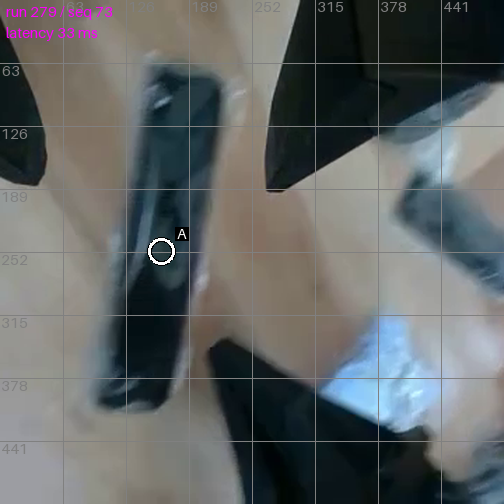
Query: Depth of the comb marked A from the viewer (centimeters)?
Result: 16.4
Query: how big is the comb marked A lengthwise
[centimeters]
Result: 13.0
